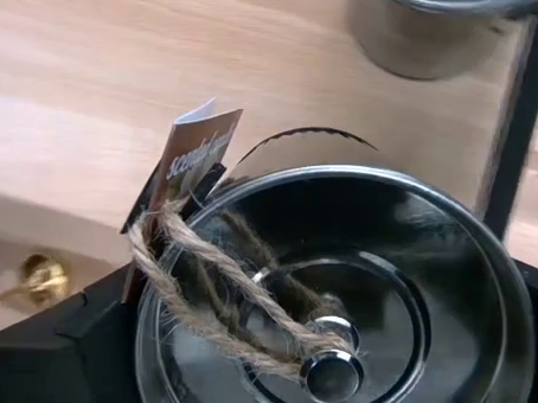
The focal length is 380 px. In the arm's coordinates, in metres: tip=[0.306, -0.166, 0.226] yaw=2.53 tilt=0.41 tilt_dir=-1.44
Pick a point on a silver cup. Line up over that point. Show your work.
Silver cup: pixel (330, 286)
Spot straight below the gripper: (327, 257)
Offset right in the image ≈ 0.006 m
Offset up in the image ≈ 0.002 m
Image right, in the arm's axes = (cos(yaw), sin(yaw)) = (cos(2.53), sin(2.53)) = (-0.819, 0.574)
Image up, in the arm's axes = (-sin(yaw), cos(yaw)) = (-0.574, -0.819)
Move = offset right * image right + offset up * image up = 0.006 * (-0.819, 0.574) + 0.002 * (-0.574, -0.819) = (-0.006, 0.002) m
New position = tip + move = (0.306, -0.166) + (-0.006, 0.002) = (0.300, -0.164) m
Distance to move = sqrt((-0.006)^2 + 0.002^2) = 0.006 m
Lined up before the move (within 0.02 m)? 0.006 < 0.02, so yes
